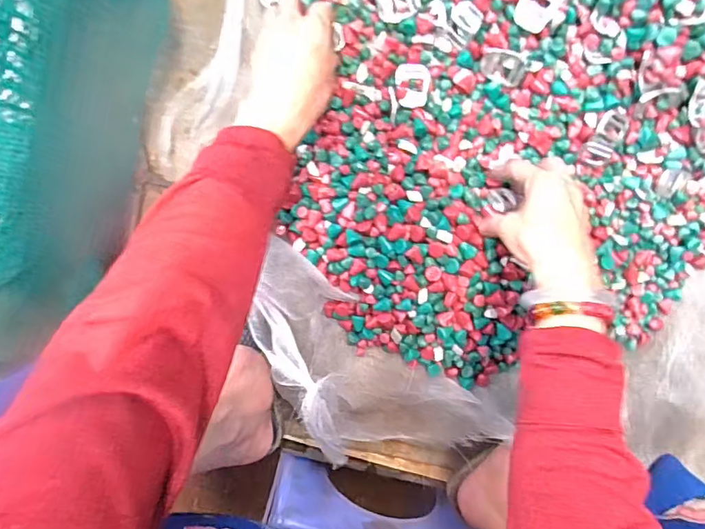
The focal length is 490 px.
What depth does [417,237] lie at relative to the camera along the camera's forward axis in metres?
0.455

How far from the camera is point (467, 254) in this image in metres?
0.455

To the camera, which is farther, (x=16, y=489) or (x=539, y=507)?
(x=539, y=507)

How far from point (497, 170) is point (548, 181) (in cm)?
9.5

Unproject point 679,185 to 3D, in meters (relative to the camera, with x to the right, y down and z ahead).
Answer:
(0.312, -0.075, 0.462)

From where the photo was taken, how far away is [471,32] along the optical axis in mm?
459

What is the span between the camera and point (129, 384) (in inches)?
8.21

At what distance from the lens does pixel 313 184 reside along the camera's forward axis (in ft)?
1.570

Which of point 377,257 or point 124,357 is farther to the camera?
point 377,257

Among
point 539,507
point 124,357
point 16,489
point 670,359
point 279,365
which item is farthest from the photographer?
point 670,359

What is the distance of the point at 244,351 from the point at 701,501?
0.378m

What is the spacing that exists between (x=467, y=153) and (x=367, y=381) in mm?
246

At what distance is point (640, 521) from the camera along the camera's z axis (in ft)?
0.861

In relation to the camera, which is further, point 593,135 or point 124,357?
point 593,135

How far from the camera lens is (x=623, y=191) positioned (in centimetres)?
47.4

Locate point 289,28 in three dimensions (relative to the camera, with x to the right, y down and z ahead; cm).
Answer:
(-5.0, -18.8, 39.8)

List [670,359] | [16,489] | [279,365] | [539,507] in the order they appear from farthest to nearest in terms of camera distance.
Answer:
[670,359] → [279,365] → [539,507] → [16,489]

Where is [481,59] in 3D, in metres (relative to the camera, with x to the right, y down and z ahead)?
(0.121, -0.191, 0.463)

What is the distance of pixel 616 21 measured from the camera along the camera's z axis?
1.354ft

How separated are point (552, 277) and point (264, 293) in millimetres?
244

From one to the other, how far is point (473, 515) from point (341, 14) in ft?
1.647

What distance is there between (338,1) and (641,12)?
264 millimetres

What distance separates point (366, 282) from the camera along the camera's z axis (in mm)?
467
